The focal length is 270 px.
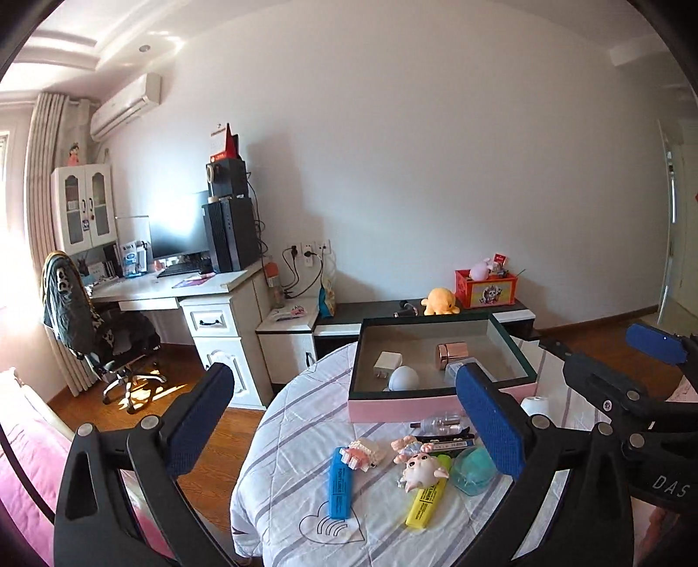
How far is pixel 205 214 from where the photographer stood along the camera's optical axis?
1.18 metres

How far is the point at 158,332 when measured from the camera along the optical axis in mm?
1940

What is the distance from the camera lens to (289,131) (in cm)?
135.5

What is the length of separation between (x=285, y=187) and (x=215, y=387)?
1.52m

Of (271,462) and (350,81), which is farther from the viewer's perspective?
(350,81)

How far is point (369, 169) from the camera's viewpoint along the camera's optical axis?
4.551ft

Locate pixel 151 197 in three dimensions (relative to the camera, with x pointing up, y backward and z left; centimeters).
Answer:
(66.4, -154.1, 141.6)

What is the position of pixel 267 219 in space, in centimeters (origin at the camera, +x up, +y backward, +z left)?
(40.2, -151.8, 44.4)

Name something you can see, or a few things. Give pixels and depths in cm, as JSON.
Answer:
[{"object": "yellow highlighter", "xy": [428, 497], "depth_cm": 20.9}, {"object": "pink box", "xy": [436, 408], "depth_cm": 32.6}, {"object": "pig figurine", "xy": [421, 471], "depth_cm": 21.4}, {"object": "round table", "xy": [306, 436], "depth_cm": 32.9}, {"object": "blue highlighter", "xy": [340, 484], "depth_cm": 24.2}, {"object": "white charger", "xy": [388, 362], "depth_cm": 45.0}]

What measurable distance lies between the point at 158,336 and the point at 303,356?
3.503 feet

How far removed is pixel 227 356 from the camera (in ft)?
3.93

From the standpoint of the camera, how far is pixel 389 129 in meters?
1.31

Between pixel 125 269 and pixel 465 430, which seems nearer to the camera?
pixel 465 430

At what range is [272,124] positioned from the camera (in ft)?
4.43

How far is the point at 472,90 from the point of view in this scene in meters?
1.17

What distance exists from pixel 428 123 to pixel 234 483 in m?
2.05

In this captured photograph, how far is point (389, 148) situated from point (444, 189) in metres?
0.39

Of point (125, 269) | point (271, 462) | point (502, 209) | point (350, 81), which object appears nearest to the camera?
point (271, 462)
